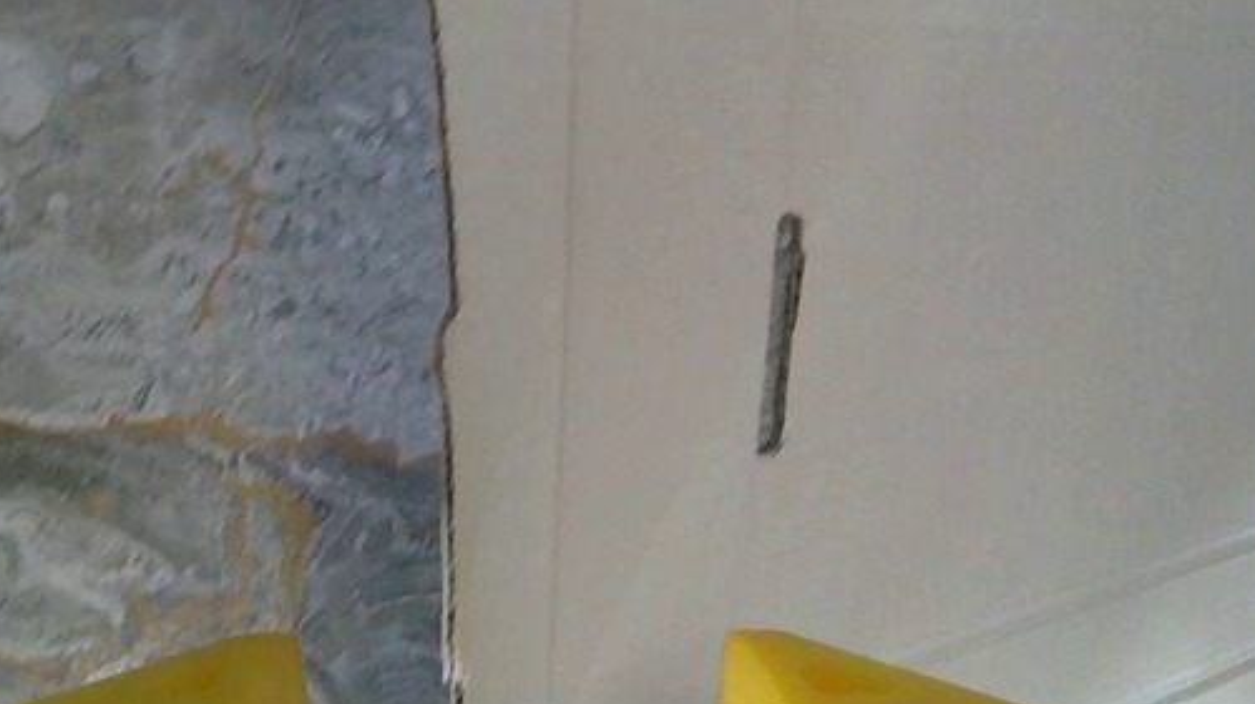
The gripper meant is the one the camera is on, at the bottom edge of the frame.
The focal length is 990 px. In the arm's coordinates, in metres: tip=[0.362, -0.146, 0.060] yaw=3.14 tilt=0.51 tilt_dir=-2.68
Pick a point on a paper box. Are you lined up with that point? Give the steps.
Paper box: at (987, 217)
Going straight down, the gripper lands at: (358, 511)
Offset right in the image ≈ 0.117 m
Offset up in the image ≈ 0.033 m
Image right, in the arm's axes = (cos(yaw), sin(yaw)) = (cos(3.14), sin(3.14)) = (-1.000, 0.002)
Image up, in the arm's axes = (-sin(yaw), cos(yaw)) = (-0.002, -1.000)
Move = offset right · image right + offset up · image up = 0.117 · (-1.000, 0.002) + 0.033 · (-0.002, -1.000) = (-0.117, -0.033) m
New position = tip + move = (0.362, -0.146) + (-0.117, -0.033) = (0.245, -0.179) m
Length of the move = √((-0.117)² + (-0.033)²) = 0.122 m
Lined up (within 0.02 m)? 0.122 ≥ 0.02, so no
